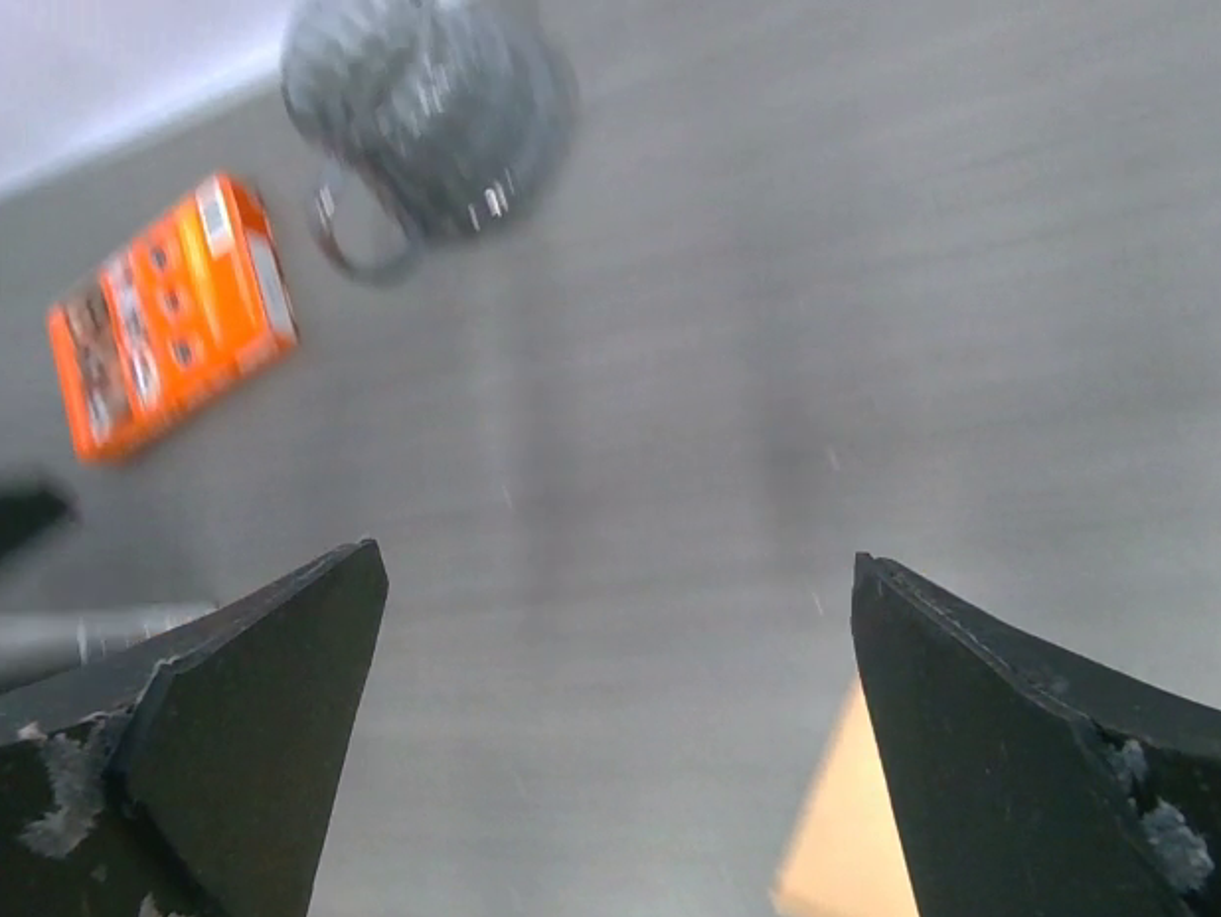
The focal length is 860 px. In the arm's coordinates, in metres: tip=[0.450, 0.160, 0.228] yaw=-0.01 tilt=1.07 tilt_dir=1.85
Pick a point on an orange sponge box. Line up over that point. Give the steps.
Orange sponge box: pixel (170, 325)
Going straight down, the gripper lands at: (864, 580)
Offset right in the image ≈ -0.381 m
Offset up in the image ≈ 0.142 m
Image right, in the arm's axes = (cos(yaw), sin(yaw)) = (cos(-0.01), sin(-0.01)) = (1.000, -0.010)
Image up, in the arm's axes = (-sin(yaw), cos(yaw)) = (0.010, 1.000)
Move = offset right × image right + offset up × image up = -0.381 × (1.000, -0.010) + 0.142 × (0.010, 1.000) = (-0.380, 0.146) m
Goal = tip + move = (0.450, 0.160) + (-0.380, 0.146) = (0.070, 0.306) m
Length of the move = √((-0.380)² + 0.146²) = 0.407 m
Lined up to begin with (within 0.02 m)? 0.407 ≥ 0.02, so no
